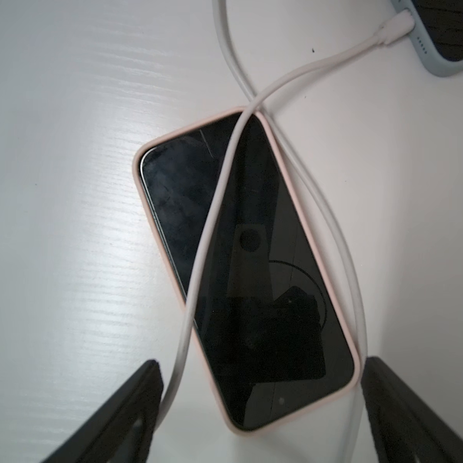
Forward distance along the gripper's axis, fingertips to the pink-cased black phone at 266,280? approx. 52 mm
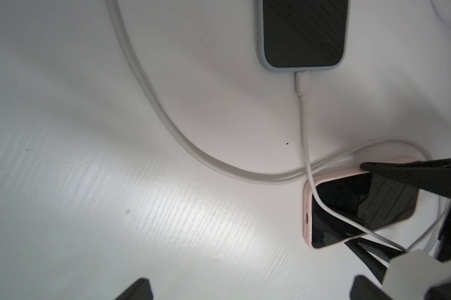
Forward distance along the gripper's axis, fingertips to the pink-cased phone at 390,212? approx. 134 mm
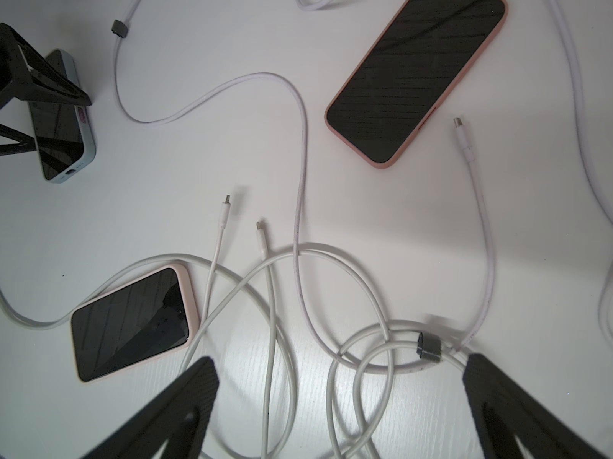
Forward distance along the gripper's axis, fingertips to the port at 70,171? approx. 238 mm
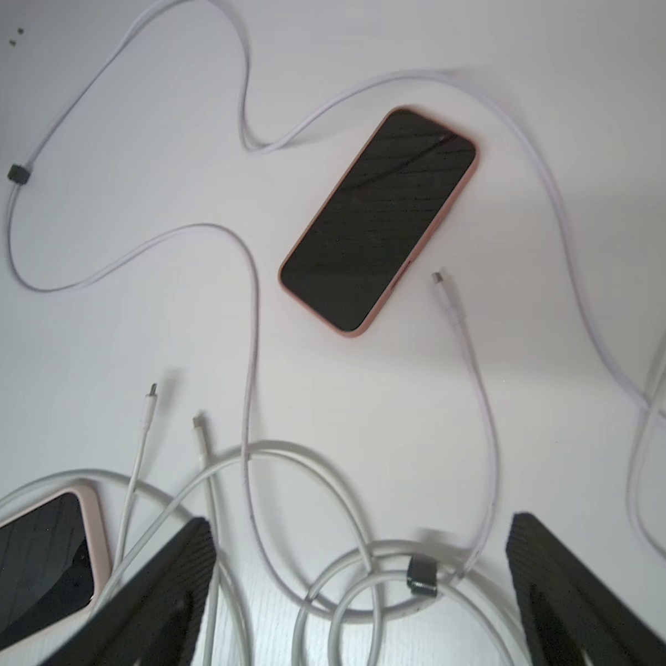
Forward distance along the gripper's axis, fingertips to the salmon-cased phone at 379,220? approx. 200 mm
